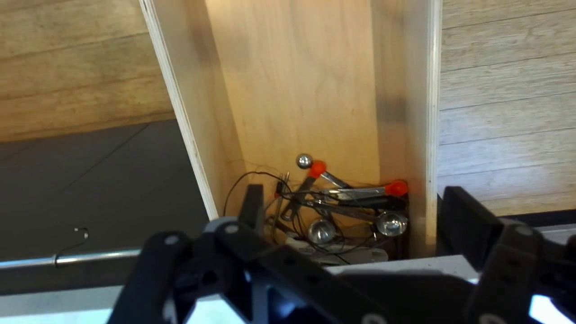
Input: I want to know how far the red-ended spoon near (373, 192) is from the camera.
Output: approx. 45.0 cm
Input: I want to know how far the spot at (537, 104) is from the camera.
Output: approx. 115.6 cm
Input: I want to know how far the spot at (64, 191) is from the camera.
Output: approx. 73.9 cm
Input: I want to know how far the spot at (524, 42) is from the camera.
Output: approx. 106.9 cm
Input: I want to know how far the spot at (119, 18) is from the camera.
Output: approx. 109.1 cm
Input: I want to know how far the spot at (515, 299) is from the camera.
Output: approx. 7.6 cm
